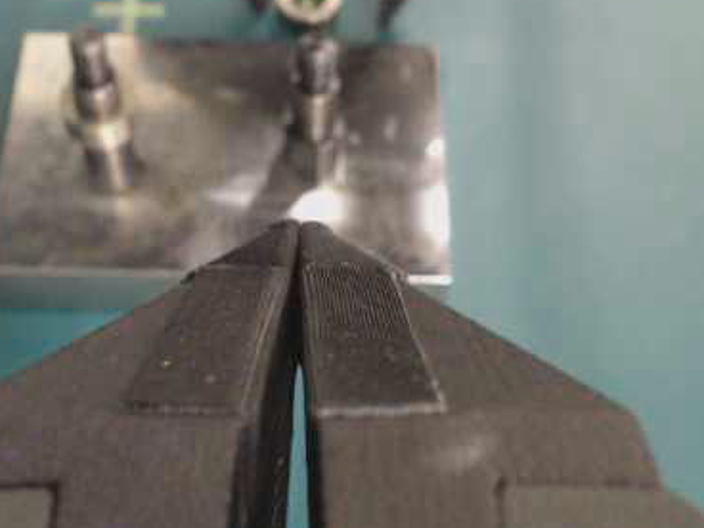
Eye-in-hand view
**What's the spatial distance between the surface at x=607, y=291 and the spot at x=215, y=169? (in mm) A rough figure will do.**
Roughly 137mm in a straight line.

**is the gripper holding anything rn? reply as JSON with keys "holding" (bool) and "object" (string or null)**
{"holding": false, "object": null}

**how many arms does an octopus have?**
An octopus has eight arms.

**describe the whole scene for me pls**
Two dark gripper fingers come in from the bottom of the frame, with their tips close together. Beyond them, a shiny metal plate with two upright metal posts sits on a teal surface. Part of a round metallic item shows at the top edge, and the background is blurry.

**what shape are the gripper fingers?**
They're wide at the base and taper to narrow tips.

